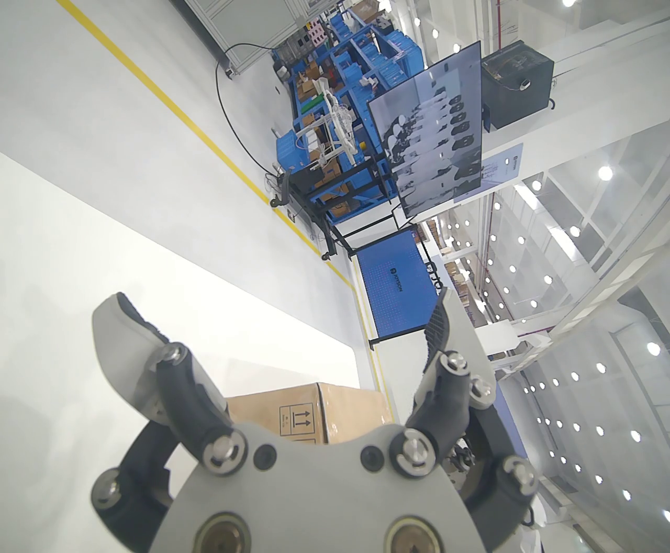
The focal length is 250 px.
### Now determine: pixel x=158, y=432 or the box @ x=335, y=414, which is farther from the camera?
The box @ x=335, y=414

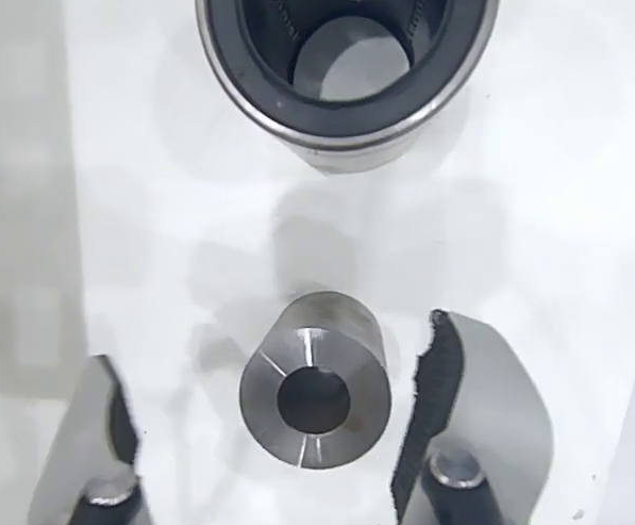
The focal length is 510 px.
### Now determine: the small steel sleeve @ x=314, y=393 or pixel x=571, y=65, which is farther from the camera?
Pixel x=571, y=65

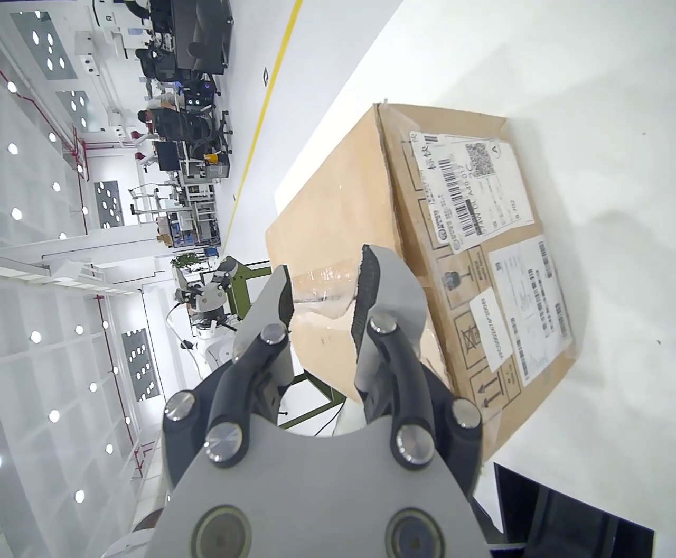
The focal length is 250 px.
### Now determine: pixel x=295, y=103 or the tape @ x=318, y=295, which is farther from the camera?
Pixel x=295, y=103

